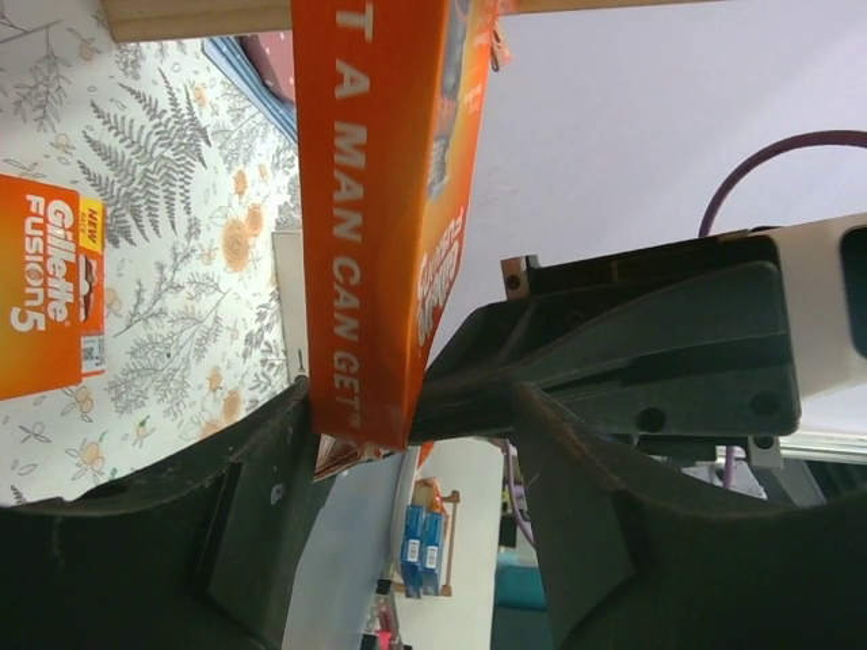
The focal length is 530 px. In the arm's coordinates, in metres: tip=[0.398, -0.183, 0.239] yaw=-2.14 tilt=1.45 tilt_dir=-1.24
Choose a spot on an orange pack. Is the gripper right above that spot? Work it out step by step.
Orange pack: pixel (52, 271)
Where the gripper would land: (417, 394)
Error right in the picture ≈ 0.070 m, ignoring height (the point only appears left of the landing spot because of the viewpoint)
Error up in the picture ≈ 0.047 m
Picture right, in the arm's axes = (cos(yaw), sin(yaw)) = (cos(-2.14), sin(-2.14)) = (-0.539, -0.842)
Picture up, in the arm's axes = (-sin(yaw), cos(yaw)) = (0.842, -0.539)
Move = error right × picture right + error up × picture up = 0.070 × (-0.539, -0.842) + 0.047 × (0.842, -0.539) = (0.002, -0.084) m
Goal = tip + move = (0.398, -0.183) + (0.002, -0.084) = (0.400, -0.267) m
Distance to move = √(0.002² + (-0.084)²) = 0.084 m
Lined up (within 0.02 m)? 0.084 ≥ 0.02, so no
